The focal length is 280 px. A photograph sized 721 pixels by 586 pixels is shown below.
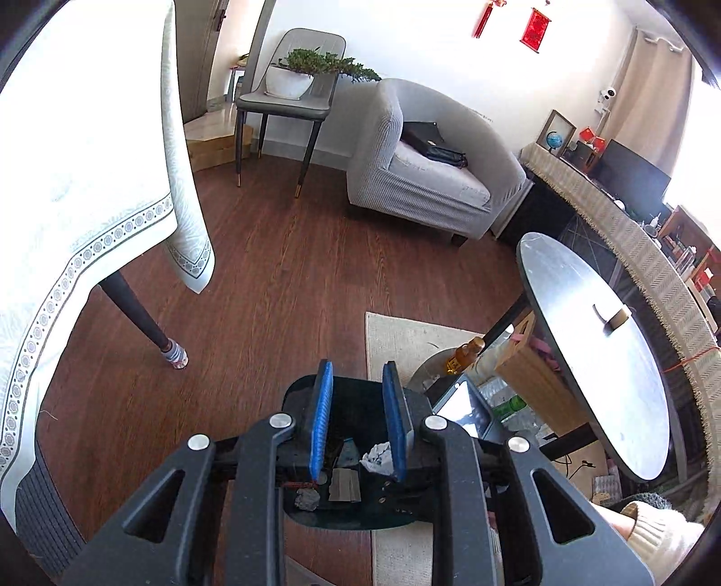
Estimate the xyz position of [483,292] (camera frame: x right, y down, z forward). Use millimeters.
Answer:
(573, -27, 1180)

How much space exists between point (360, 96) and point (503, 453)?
5.363 ft

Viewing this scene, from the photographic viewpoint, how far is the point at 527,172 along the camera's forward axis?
1.42m

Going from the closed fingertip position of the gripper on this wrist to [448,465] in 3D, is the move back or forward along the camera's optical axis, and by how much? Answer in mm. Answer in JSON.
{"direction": "back", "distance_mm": 69}

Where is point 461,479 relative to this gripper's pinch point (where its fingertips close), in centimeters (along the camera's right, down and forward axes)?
(2.7, 1.1, -7.4)

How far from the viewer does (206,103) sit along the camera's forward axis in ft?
5.96

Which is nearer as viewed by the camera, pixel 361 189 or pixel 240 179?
pixel 361 189

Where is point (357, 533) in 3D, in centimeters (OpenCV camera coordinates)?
(-0.1, 51.9, 45.0)

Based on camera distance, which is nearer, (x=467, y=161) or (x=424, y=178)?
(x=424, y=178)

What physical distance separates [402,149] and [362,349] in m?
0.83

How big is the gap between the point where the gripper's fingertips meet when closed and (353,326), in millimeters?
709

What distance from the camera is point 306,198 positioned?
49.17 inches

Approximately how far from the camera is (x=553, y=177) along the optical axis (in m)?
1.20

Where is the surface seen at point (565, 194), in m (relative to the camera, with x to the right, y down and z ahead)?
(1.127, -0.568, 1.110)

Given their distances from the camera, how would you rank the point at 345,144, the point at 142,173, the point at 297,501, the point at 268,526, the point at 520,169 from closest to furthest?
the point at 268,526 < the point at 142,173 < the point at 297,501 < the point at 520,169 < the point at 345,144

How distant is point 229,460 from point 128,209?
270 mm

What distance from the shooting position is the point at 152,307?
647mm

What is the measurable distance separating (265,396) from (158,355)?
31.1cm

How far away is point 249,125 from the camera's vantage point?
132.0 centimetres

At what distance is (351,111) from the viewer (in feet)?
4.24

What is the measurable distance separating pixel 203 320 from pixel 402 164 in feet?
2.88

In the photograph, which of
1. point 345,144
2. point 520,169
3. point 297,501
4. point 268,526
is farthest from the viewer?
point 345,144

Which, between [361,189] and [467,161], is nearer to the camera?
[361,189]

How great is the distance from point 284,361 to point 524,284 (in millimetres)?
590

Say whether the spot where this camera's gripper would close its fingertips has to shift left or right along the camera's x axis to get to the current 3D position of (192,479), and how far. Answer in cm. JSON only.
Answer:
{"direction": "left", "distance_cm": 4.5}

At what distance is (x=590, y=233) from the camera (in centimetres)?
129.9

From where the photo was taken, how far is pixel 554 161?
3.868ft
